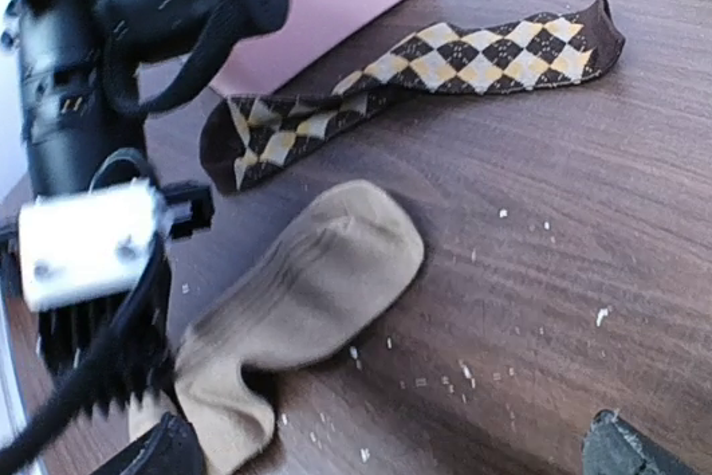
> Moving your eyes upward from the bottom of the picture, which do you hit first: the tan sock at column 346, row 256 or the dark brown argyle sock at column 255, row 136?
A: the dark brown argyle sock
B: the tan sock
B
> Reading the photo as a north-up map, which of the tan sock at column 346, row 256 or the dark brown argyle sock at column 255, row 136 would you reach first when walking in from its northern edge?
A: the dark brown argyle sock
B: the tan sock
A
